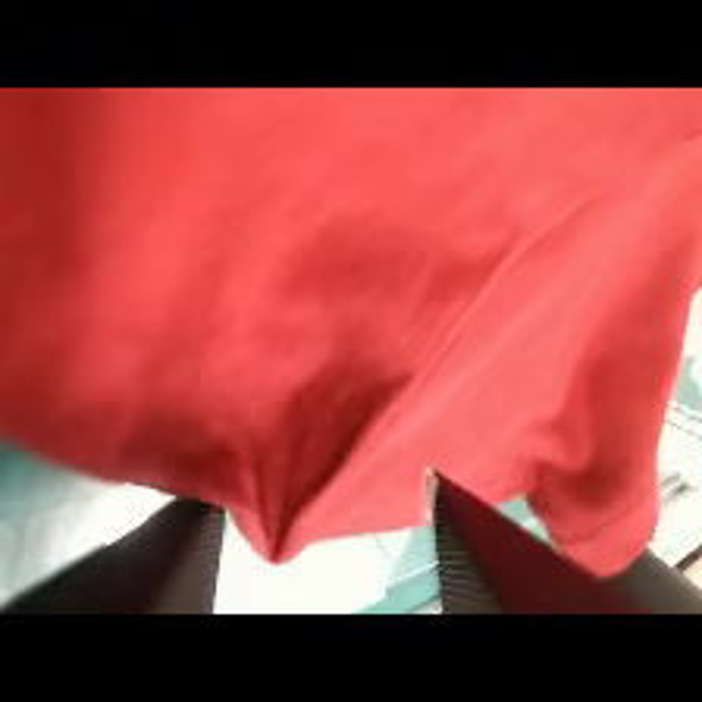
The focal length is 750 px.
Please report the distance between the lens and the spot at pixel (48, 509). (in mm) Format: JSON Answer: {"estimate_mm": 154}
